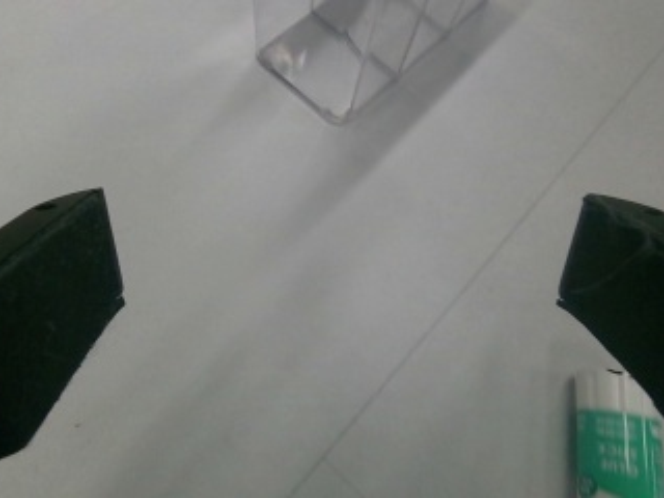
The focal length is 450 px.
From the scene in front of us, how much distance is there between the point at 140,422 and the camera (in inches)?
6.18

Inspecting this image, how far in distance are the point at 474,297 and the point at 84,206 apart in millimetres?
154

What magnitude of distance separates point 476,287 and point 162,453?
136mm

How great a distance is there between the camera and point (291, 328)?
17.5 cm

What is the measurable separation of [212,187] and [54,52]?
0.348 feet

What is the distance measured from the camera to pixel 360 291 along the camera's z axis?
0.183m

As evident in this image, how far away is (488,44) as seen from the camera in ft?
0.780

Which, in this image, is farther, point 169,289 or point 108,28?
point 108,28

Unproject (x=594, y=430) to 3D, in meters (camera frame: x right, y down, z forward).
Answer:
(0.090, 0.062, 0.158)

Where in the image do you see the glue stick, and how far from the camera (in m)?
[619,436], 0.153 m

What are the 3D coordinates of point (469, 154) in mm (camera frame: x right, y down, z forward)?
(64, -44, 213)

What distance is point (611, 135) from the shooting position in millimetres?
226

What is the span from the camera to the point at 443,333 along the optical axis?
18.1 cm

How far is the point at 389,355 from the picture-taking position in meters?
0.176

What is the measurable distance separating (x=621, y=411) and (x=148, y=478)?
0.162m

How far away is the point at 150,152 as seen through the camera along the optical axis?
19.4 centimetres

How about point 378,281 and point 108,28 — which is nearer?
point 378,281

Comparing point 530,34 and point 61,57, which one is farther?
point 530,34

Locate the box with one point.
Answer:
(357,52)
